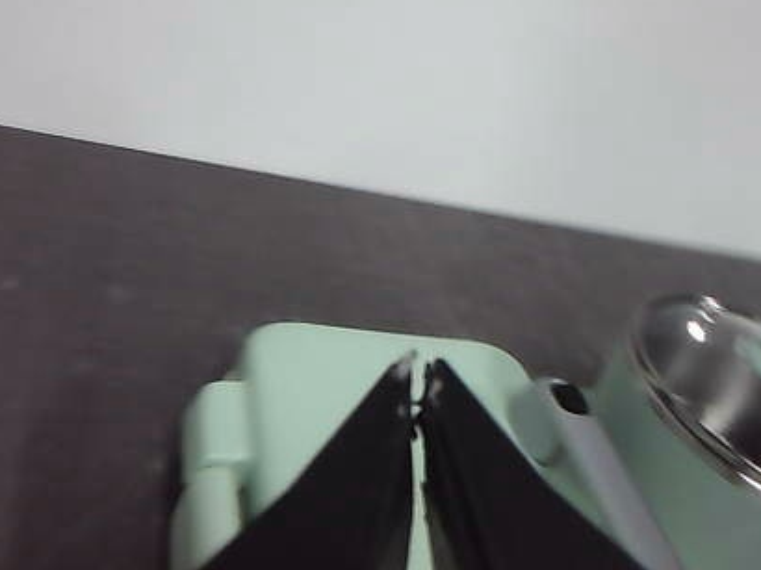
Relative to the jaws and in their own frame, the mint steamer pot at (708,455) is 13 centimeters to the right, 18 centimeters down and 21 centimeters forward.
